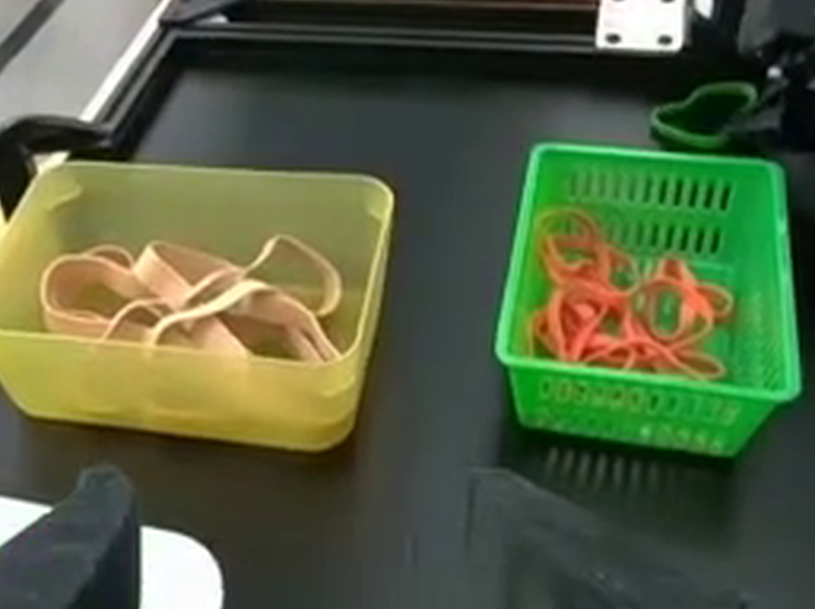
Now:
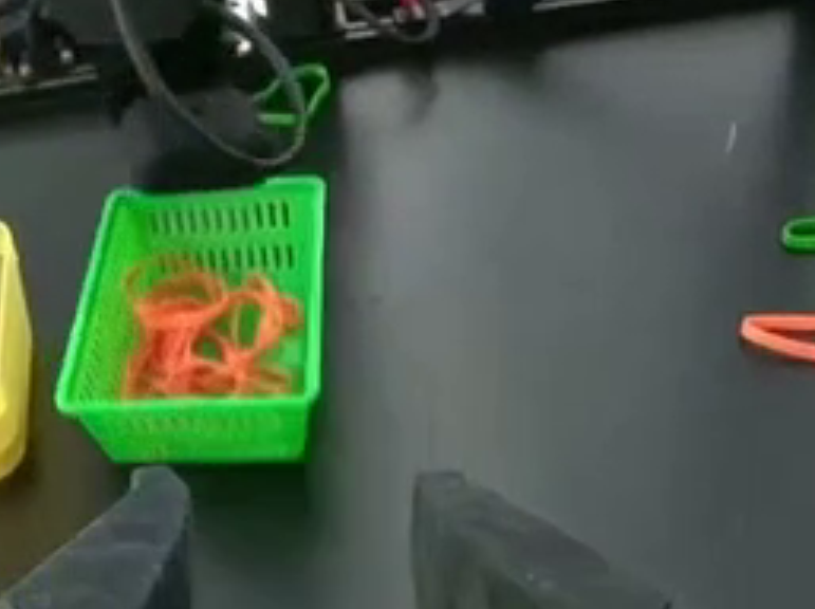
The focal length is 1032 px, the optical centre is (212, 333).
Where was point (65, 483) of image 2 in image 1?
[386, 475]
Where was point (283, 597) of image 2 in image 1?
out of view
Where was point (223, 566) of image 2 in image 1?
out of view
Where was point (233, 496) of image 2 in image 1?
hidden
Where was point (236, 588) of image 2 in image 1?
out of view
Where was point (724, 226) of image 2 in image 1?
out of view
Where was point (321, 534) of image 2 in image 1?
out of view
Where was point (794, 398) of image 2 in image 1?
out of view
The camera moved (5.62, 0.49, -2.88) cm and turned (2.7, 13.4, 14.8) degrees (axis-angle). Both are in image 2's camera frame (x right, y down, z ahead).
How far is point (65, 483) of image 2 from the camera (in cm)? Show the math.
Match in image 1: (386, 475)
Lens distortion: small
Corrected for the turn = (386, 475) rotated by (-2.7, -13.4, -14.8) degrees = (182, 504)
Parallax in x = 182 - 65 = 117 px
Pixels from centre = 182 - 212 = -30 px
Depth = (focal length · move right - pixels from centre · move ahead) / parallax = (1032 · 5.62 - (-30) · (-2.88)) / 117 = (5799.84 - 86.4) / 117 = 5713.44 / 117 = 48.8 cm
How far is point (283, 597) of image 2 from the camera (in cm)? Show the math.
Match in image 1: out of view, so can't triangulate
Depth by eye ≈ 42.5 cm
